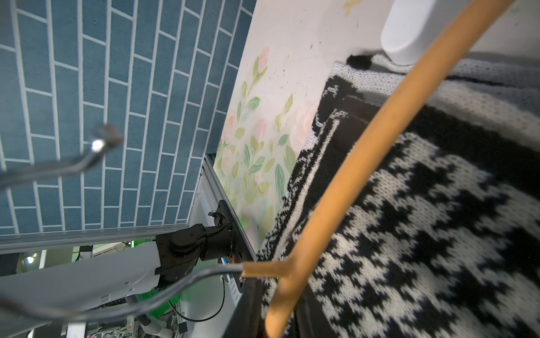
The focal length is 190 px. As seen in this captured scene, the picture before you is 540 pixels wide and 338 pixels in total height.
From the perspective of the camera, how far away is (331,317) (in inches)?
7.13

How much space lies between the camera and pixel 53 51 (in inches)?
14.09

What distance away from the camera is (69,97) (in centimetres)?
39.8

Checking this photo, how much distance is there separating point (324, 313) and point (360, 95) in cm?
17.0

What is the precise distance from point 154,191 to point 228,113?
1.099 feet

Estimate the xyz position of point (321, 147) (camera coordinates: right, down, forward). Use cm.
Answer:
(5.2, -2.5, 19.8)

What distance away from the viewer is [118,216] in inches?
22.63

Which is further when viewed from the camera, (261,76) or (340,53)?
(261,76)

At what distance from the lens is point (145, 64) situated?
429 millimetres

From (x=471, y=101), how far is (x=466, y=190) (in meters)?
0.051

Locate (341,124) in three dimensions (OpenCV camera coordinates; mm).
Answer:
(66, -43, 180)

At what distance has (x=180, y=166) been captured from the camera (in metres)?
0.588

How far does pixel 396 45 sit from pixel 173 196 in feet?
2.177

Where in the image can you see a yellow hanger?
[365, 164]

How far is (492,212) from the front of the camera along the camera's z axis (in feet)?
0.348

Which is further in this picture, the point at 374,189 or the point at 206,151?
the point at 206,151

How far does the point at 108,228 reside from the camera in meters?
0.579

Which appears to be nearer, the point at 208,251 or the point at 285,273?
the point at 285,273
